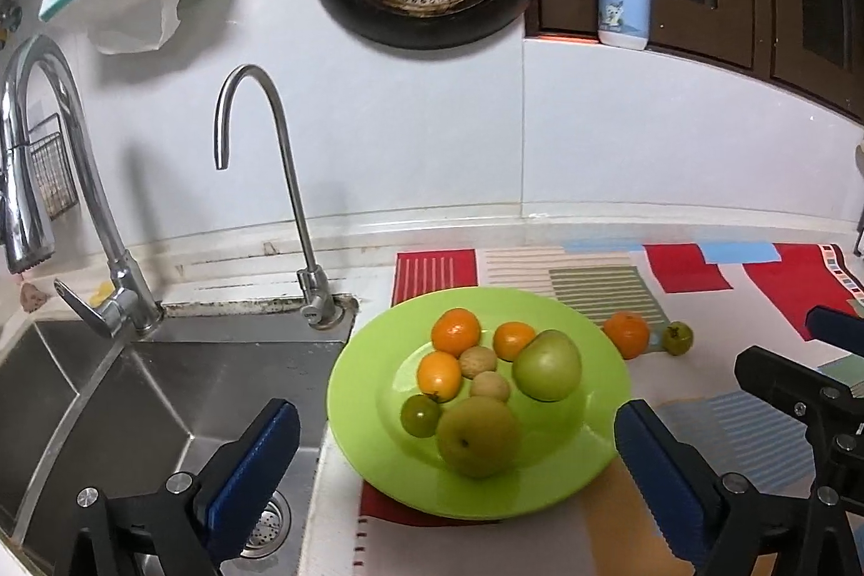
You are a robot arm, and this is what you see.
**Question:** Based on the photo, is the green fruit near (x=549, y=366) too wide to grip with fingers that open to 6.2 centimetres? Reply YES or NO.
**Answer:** NO

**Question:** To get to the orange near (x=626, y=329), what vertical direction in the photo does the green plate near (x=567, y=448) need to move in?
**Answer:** up

